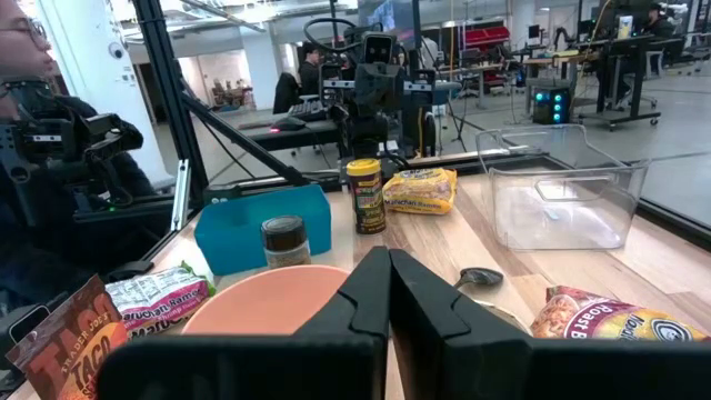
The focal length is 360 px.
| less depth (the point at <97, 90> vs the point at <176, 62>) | the point at <176, 62> |
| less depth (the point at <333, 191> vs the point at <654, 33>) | the point at <333, 191> |
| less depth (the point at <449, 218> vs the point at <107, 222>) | the point at <449, 218> |
